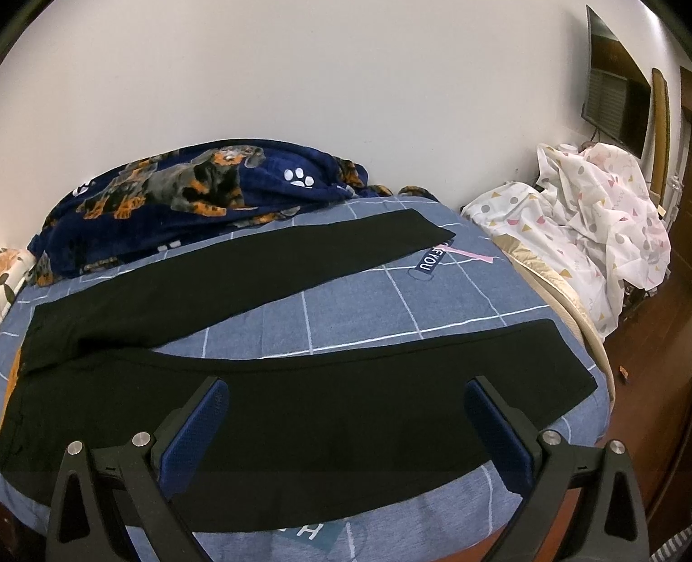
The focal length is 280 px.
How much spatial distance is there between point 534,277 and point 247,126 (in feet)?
2.41

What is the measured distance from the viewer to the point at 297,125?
567 mm

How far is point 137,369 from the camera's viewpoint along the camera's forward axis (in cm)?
23.5

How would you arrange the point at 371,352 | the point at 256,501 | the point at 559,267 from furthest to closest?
1. the point at 559,267
2. the point at 371,352
3. the point at 256,501

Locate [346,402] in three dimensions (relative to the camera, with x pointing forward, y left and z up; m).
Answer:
(0.238, 0.000, -0.112)

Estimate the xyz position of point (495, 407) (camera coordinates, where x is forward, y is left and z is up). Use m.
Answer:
(0.079, -0.052, -0.043)

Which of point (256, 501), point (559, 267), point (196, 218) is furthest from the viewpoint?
point (559, 267)

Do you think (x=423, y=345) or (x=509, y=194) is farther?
(x=509, y=194)

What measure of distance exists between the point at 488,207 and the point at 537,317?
538 millimetres

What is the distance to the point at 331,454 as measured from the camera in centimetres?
19.6

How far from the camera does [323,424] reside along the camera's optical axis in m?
0.22

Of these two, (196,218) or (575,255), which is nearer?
(196,218)

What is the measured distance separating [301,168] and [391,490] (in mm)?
579

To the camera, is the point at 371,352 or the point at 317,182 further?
the point at 317,182

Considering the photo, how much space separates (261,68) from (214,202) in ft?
1.09

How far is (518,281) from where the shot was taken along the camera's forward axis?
1.286ft

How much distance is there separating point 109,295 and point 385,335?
0.44m

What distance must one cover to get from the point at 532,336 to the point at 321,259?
32.1 centimetres

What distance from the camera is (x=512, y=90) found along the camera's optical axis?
61.2cm

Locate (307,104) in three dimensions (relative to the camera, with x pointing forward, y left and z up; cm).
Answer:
(54.3, 8.7, 40.8)

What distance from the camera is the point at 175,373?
0.24 metres

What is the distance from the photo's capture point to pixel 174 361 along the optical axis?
0.26 meters

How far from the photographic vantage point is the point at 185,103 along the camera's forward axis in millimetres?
450
